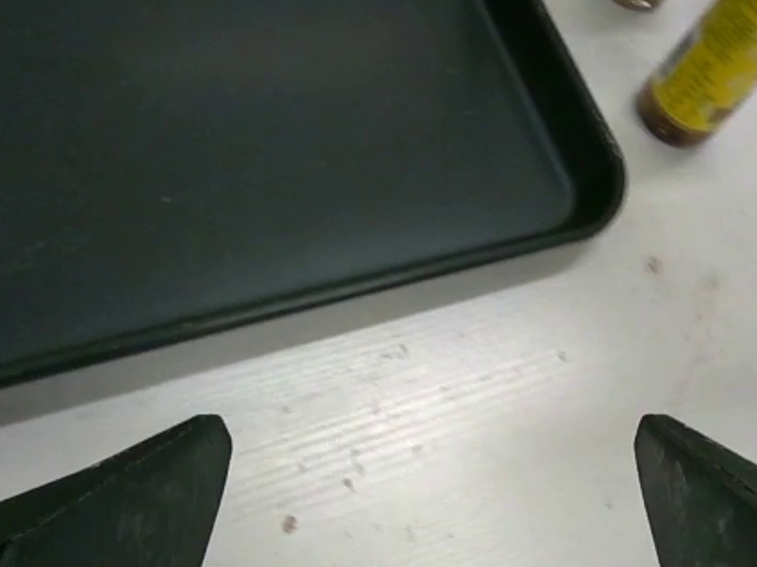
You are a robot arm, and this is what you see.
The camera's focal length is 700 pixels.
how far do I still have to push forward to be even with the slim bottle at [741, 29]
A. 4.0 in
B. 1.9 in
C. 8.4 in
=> C. 8.4 in
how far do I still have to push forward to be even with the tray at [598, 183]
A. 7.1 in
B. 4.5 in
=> A. 7.1 in
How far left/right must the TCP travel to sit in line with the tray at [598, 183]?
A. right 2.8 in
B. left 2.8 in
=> A. right 2.8 in
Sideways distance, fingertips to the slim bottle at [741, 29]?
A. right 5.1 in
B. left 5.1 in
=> A. right 5.1 in
